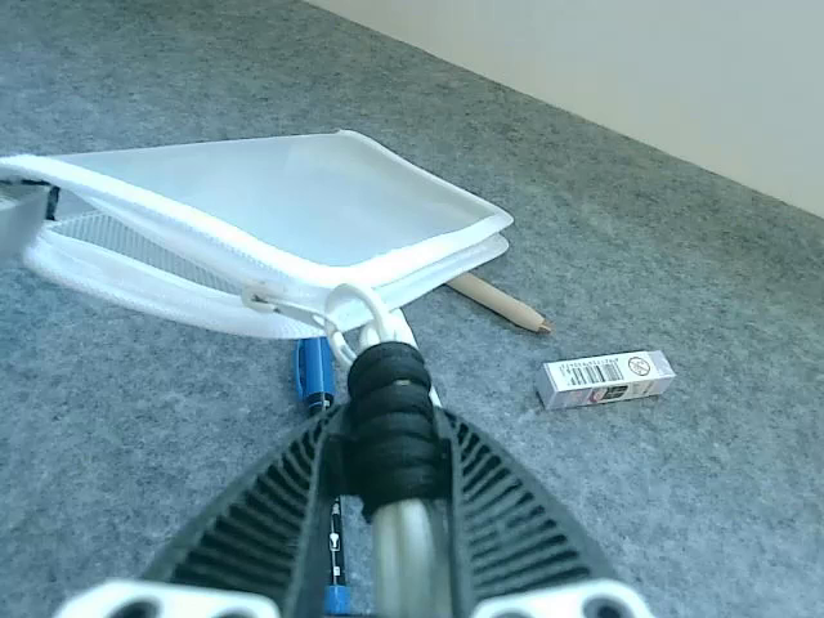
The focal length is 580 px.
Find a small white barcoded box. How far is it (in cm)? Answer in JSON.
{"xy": [625, 376], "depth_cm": 25.5}
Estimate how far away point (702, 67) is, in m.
0.386
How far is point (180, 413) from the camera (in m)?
0.232
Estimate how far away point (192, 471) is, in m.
0.216
